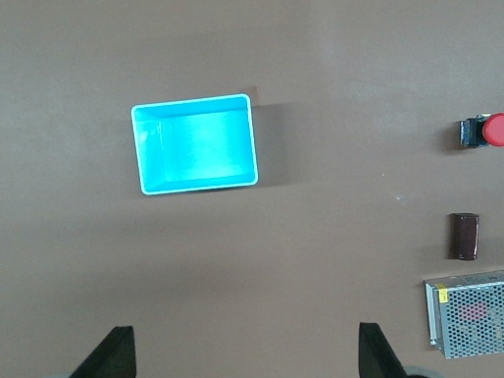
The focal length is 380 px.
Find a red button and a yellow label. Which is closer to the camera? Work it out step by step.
Red button: pixel (499, 127), depth: about 43.9 cm
Yellow label: pixel (442, 291), depth: about 50.1 cm
Comparison: 43.9 < 50.1
Closer: red button
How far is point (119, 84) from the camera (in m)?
0.527
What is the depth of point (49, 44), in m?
0.524
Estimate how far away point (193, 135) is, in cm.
53.1
